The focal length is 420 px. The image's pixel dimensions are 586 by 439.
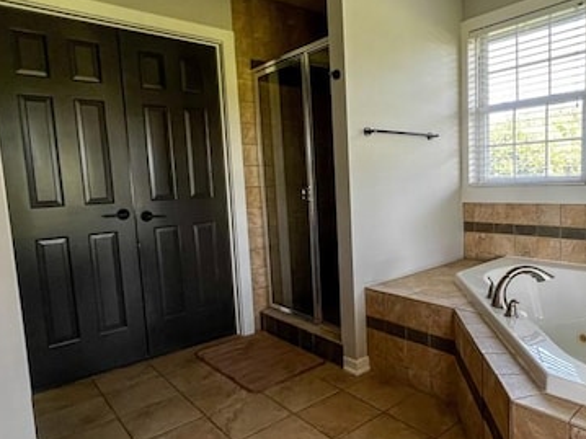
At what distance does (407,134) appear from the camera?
2.45 metres

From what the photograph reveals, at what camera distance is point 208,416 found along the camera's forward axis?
2046mm

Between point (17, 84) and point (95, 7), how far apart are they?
0.59 meters

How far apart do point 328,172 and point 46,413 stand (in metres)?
1.92

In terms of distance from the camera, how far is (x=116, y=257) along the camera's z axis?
264 cm

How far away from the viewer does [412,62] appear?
248 cm

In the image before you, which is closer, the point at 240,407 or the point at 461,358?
the point at 461,358

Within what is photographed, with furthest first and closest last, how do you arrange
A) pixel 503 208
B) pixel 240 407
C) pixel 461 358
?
pixel 503 208 → pixel 240 407 → pixel 461 358

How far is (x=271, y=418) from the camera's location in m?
1.96

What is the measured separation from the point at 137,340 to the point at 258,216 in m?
1.09

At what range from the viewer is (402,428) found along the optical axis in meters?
1.76

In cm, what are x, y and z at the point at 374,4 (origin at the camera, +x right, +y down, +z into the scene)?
(47, -119, 227)

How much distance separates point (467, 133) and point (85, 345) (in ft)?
8.90

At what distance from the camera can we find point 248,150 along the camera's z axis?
3.02m

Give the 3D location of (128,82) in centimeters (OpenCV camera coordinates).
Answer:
(-91, -79, 263)

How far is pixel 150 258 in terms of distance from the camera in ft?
8.99

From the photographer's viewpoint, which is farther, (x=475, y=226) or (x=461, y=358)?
(x=475, y=226)

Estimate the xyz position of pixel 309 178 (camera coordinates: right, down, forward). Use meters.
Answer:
(0.13, -0.26, 2.69)

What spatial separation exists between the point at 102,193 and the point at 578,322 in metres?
2.69

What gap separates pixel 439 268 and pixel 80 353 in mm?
2186

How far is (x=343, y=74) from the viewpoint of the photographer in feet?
7.16

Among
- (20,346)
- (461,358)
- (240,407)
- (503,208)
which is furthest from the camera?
(503,208)

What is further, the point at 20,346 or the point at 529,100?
the point at 529,100
